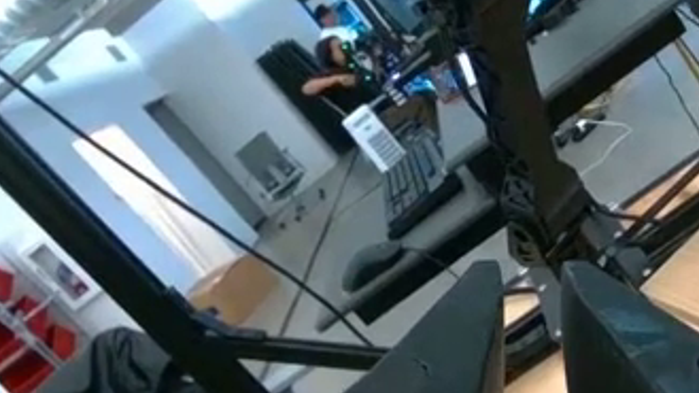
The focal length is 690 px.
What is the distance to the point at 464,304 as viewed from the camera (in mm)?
86

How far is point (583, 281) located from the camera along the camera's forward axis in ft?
0.30

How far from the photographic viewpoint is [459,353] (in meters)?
0.07

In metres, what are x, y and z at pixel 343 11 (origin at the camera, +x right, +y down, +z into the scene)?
(-0.031, -1.296, 4.845)

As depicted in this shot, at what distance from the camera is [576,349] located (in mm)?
93

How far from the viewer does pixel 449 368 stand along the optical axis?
69 millimetres

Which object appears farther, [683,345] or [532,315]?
[532,315]

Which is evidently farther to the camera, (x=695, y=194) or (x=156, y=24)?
(x=156, y=24)

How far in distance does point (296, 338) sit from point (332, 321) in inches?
14.57

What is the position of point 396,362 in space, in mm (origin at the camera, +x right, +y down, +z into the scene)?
(5, 17, 72)

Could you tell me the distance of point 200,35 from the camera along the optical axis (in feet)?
16.54

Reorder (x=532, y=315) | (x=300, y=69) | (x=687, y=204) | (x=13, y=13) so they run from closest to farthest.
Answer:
1. (x=687, y=204)
2. (x=532, y=315)
3. (x=13, y=13)
4. (x=300, y=69)

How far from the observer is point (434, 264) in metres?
1.05

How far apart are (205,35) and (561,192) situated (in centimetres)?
469.5

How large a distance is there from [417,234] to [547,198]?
50.0 cm

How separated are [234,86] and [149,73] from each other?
58.5 centimetres

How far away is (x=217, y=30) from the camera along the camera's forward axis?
5027 millimetres

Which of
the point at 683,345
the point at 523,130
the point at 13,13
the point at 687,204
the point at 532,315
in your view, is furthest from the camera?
the point at 13,13

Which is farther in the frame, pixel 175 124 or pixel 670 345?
pixel 175 124

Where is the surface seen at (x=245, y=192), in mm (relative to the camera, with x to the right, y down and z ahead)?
(-731, -36, 5237)

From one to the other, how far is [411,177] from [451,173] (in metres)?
0.20

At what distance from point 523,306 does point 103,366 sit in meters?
1.38

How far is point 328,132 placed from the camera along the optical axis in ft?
16.50
